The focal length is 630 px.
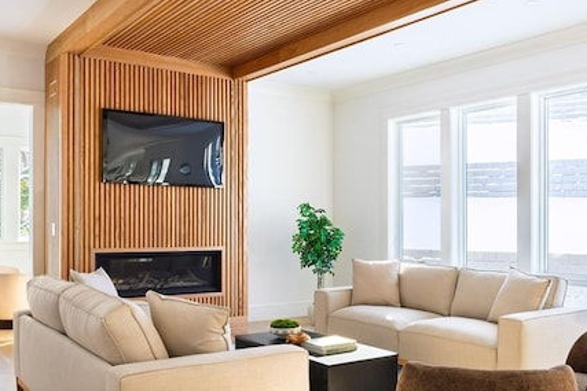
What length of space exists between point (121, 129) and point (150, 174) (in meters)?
0.50

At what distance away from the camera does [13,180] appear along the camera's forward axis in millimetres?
9798

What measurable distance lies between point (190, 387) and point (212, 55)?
426 centimetres

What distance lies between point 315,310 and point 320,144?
9.70 feet

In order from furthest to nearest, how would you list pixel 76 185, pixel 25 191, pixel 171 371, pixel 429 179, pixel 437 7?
1. pixel 25 191
2. pixel 429 179
3. pixel 76 185
4. pixel 437 7
5. pixel 171 371

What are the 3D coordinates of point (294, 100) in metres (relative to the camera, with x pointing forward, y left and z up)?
(8.02, -0.03, 1.18)

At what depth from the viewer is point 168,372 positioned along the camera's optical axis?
2589mm

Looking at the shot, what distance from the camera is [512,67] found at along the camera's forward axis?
19.5ft

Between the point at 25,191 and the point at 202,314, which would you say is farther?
the point at 25,191

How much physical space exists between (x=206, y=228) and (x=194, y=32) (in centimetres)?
202

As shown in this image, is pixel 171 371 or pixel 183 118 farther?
pixel 183 118

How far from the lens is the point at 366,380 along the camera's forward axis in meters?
3.83

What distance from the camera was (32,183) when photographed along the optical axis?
6.39m

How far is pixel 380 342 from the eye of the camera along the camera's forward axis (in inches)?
199

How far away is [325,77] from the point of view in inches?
295

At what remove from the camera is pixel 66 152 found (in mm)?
5913

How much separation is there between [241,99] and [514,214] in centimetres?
307

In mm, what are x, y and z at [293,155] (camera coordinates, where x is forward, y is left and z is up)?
(7976, -7, 494)

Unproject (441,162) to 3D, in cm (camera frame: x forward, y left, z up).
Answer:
(678, -161, 36)

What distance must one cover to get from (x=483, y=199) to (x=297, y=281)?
8.68 ft

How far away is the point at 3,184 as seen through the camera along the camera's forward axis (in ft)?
32.0

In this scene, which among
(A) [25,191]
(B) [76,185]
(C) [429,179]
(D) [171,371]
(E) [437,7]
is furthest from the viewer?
(A) [25,191]

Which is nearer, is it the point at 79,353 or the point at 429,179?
the point at 79,353
